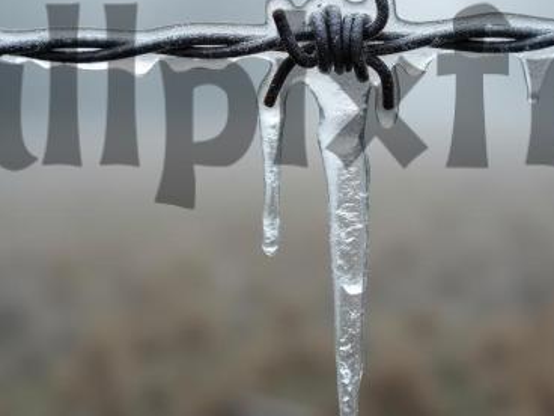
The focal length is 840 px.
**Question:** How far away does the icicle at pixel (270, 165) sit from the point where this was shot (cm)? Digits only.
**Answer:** 16.0

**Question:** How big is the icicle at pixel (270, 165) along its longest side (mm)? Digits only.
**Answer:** 36

